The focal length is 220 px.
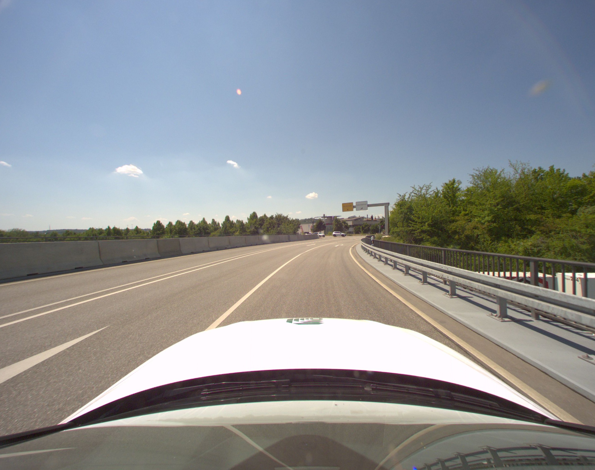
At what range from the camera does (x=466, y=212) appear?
3180 cm

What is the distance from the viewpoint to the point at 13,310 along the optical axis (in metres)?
4.54

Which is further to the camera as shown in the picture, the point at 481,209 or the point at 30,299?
the point at 481,209

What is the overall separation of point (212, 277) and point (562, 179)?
4291 centimetres

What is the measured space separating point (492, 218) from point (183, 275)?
34.9 meters

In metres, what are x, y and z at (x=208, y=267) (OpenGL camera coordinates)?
(-4.29, -1.55, -10.23)

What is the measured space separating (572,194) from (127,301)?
45674mm

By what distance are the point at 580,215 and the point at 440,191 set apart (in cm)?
1488

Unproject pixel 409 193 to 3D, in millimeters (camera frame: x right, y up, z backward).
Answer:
(17909, 6530, -36971)

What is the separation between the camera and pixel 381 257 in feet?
38.4

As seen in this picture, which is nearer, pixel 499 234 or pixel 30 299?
pixel 30 299

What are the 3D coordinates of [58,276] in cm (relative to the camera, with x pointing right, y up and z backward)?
(-891, -156, -817)

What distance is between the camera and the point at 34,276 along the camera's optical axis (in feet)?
25.6

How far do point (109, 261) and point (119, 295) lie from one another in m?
6.75

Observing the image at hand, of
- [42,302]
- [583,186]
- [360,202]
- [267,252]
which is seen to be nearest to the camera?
[42,302]

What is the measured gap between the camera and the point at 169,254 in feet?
47.7

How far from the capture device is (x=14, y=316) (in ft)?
13.6

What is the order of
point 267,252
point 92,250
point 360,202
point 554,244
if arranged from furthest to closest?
1. point 360,202
2. point 554,244
3. point 267,252
4. point 92,250

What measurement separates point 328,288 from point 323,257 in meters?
8.28

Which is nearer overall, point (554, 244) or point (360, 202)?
point (554, 244)

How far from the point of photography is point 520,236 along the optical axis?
89.4 feet

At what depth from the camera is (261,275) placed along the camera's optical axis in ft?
27.5

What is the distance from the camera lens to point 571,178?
97.4ft
